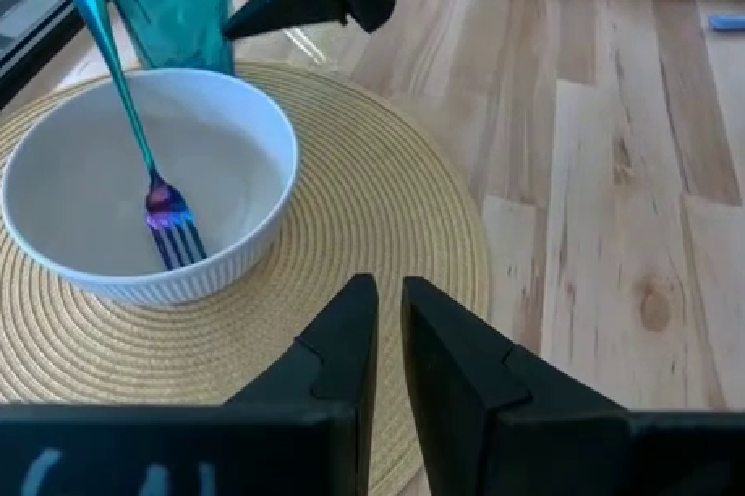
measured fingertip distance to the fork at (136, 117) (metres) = 0.25
